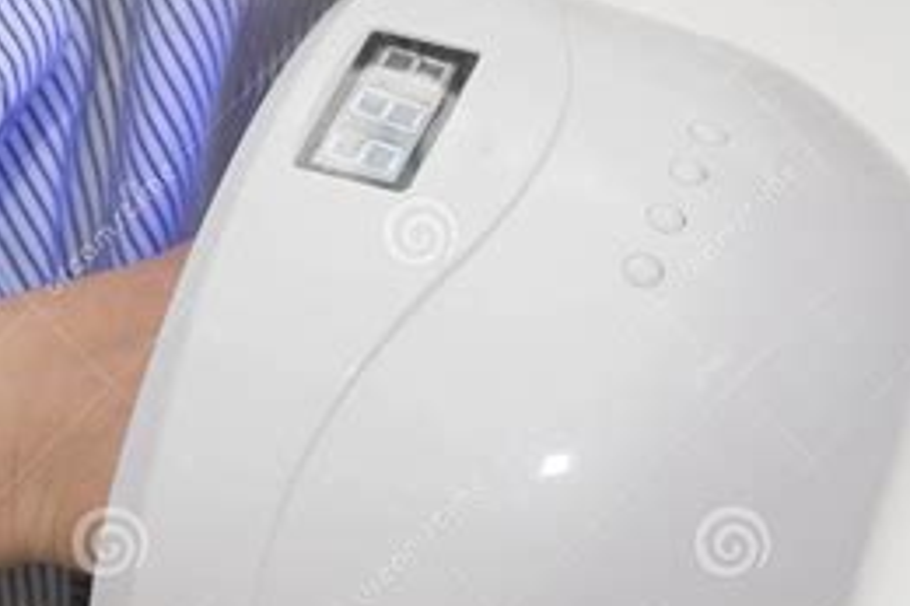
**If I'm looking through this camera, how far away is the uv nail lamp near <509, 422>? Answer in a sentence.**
The uv nail lamp near <509, 422> sits about 29.5 in away.

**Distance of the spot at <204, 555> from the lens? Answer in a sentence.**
It's roughly 30.2 in from the lens.

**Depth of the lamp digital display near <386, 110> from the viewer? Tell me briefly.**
Somewhere near 31.2 in.

